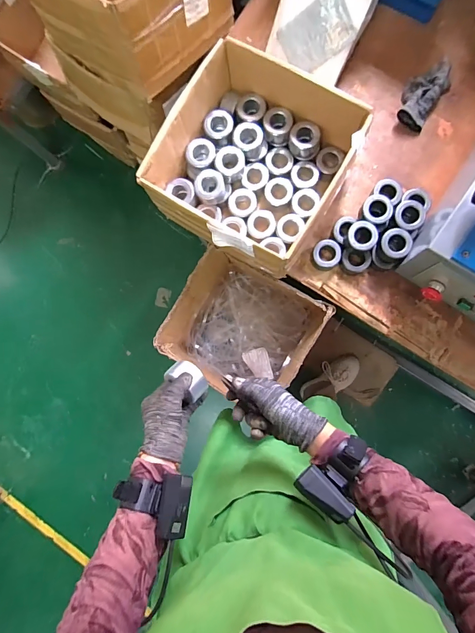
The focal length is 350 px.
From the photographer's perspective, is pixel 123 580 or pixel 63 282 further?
pixel 63 282

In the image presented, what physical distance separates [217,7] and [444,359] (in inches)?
35.76

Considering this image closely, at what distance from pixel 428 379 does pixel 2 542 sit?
1.864 m

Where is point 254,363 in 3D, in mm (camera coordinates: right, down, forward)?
(48, 127, 927)

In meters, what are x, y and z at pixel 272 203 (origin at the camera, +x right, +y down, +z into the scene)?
(0.077, -0.246, 0.759)

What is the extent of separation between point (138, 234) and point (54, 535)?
1322mm

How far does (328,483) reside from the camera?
40.6 cm

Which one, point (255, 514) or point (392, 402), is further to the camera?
point (392, 402)

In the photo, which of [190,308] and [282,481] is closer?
[282,481]

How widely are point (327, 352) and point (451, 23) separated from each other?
0.975 metres

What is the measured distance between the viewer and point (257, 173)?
769mm

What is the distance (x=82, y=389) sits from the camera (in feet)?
4.775

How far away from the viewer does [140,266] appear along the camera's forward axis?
1.468 meters

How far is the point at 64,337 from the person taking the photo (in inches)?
59.46

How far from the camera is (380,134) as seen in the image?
2.588ft

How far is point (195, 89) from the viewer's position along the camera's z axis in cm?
65.8

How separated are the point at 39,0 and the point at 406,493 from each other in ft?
3.484

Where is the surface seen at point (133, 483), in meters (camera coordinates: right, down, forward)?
(-0.130, 0.210, 0.427)

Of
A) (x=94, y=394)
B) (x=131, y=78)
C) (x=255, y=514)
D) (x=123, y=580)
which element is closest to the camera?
(x=123, y=580)

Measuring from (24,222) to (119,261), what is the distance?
0.475 metres

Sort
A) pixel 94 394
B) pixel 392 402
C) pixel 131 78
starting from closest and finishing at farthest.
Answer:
pixel 131 78
pixel 392 402
pixel 94 394

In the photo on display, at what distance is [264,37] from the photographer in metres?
0.809

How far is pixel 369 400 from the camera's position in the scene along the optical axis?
1.310 metres
